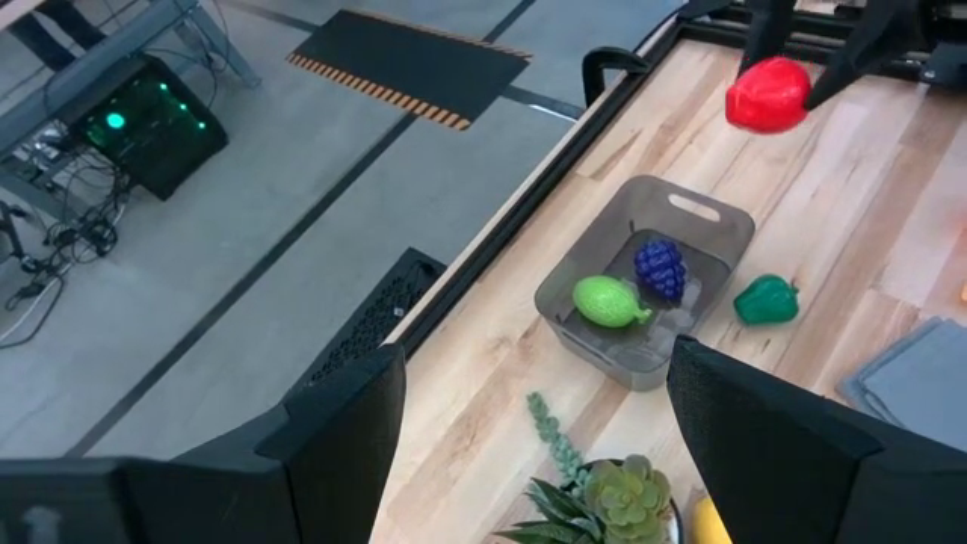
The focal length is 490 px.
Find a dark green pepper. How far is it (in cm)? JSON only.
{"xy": [766, 304], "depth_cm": 45.7}
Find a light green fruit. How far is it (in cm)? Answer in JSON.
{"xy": [606, 299], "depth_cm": 49.4}
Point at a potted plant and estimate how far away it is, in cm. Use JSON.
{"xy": [609, 506], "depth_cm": 37.0}
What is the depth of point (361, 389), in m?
0.081
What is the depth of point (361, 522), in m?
0.082
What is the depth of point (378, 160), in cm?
214.7
